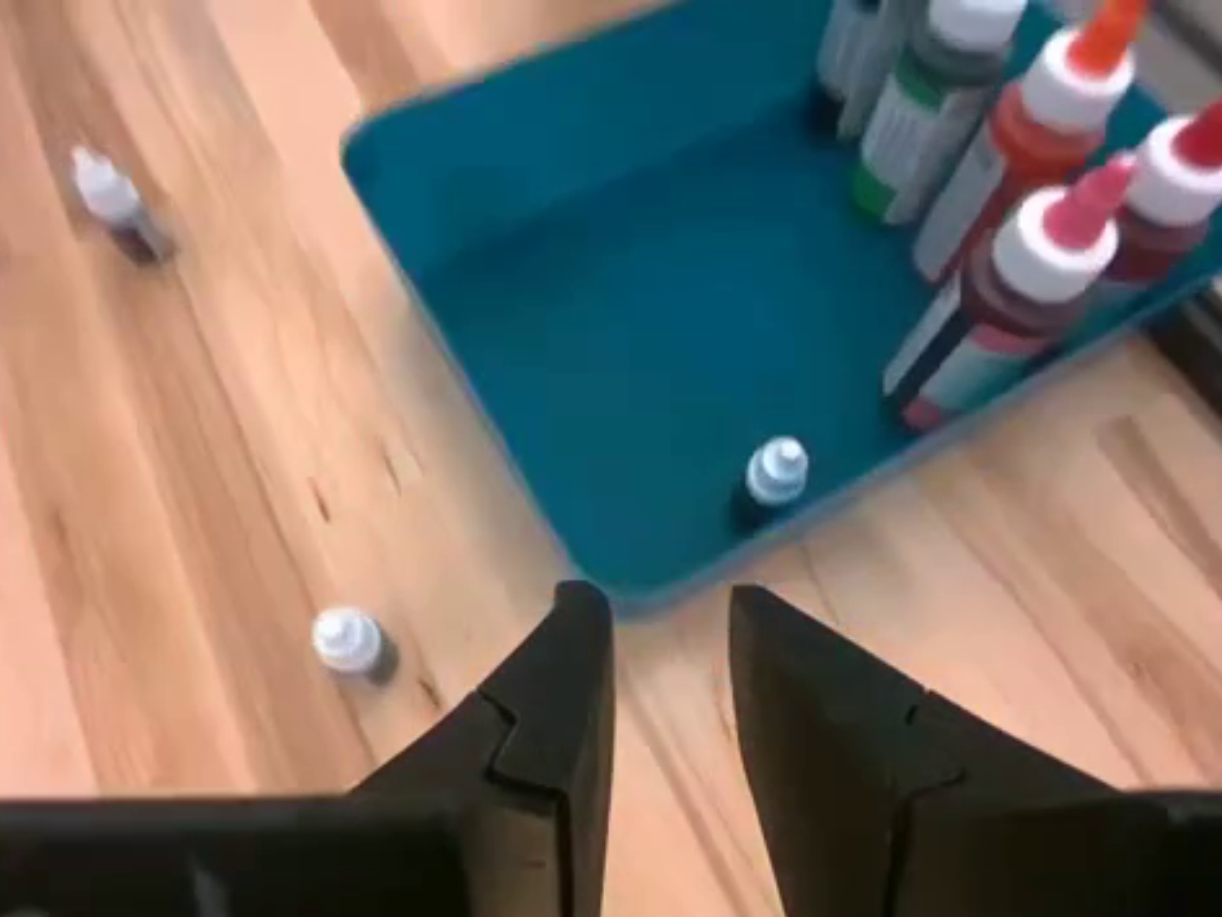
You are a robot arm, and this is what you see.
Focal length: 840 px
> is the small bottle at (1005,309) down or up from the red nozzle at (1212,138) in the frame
down
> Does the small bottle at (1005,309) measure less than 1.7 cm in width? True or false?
False.
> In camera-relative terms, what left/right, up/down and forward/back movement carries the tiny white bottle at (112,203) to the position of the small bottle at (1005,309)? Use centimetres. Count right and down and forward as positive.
+29.3, +5.2, -6.7
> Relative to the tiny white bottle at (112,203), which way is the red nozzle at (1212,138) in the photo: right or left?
right
